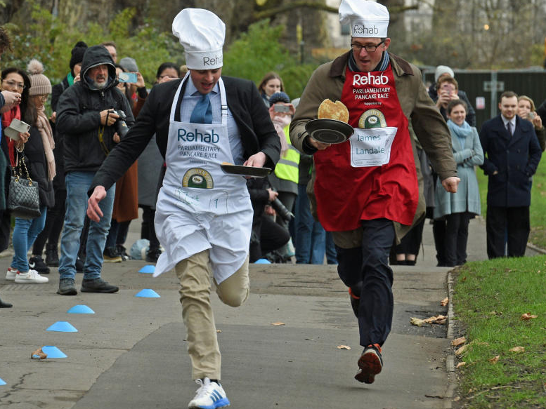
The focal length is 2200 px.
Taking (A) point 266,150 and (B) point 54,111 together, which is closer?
(A) point 266,150

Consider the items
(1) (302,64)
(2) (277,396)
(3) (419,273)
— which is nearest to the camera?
(2) (277,396)

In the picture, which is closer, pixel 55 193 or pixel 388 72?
pixel 388 72

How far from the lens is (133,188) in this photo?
80.2 feet

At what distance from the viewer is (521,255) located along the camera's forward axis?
87.0 feet

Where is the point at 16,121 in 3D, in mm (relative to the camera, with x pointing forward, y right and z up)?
(18917, -2200, 711)

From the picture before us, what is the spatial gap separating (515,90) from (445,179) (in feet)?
205

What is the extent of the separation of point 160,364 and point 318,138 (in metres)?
1.92

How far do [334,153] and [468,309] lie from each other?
472 centimetres

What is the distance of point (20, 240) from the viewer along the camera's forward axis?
814 inches

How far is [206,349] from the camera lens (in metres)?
11.7

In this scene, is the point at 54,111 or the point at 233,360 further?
the point at 54,111

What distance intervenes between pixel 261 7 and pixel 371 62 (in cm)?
5581

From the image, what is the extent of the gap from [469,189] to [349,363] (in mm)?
11518

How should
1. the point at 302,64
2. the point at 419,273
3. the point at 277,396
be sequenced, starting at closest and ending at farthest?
the point at 277,396 → the point at 419,273 → the point at 302,64

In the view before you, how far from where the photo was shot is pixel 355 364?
557 inches

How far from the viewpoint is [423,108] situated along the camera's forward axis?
13612mm

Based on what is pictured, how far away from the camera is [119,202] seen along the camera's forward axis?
24400mm

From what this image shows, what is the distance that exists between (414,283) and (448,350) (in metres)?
6.40

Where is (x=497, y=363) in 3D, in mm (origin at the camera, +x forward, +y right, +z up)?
(13268, 1350, -961)

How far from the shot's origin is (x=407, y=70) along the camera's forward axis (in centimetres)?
1348

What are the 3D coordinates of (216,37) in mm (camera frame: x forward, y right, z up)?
(12305, -314, 934)

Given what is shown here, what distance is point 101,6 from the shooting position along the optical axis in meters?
49.4
